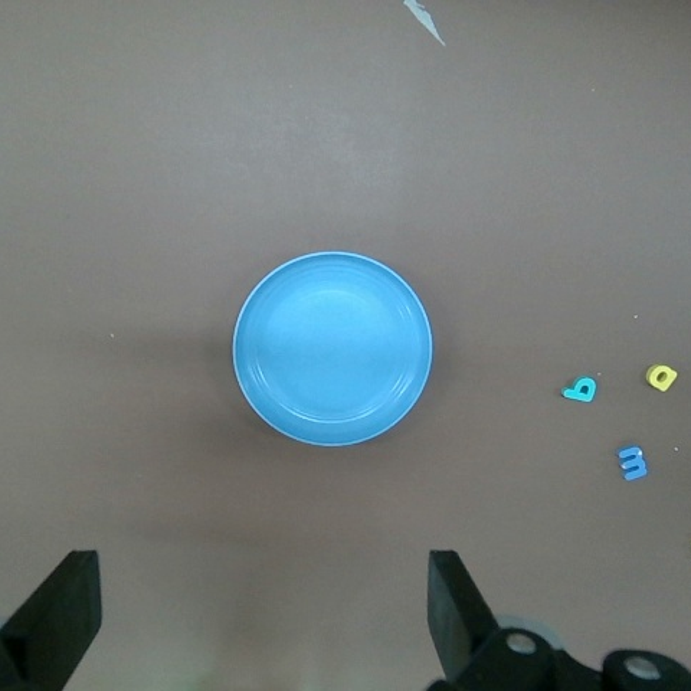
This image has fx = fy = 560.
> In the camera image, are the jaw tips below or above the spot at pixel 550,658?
above
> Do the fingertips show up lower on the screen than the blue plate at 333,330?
yes
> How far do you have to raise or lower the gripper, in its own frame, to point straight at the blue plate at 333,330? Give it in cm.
up: 4.8
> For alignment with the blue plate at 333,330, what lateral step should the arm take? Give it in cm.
right: 4.2
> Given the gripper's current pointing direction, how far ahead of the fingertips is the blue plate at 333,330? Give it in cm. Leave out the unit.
40.6
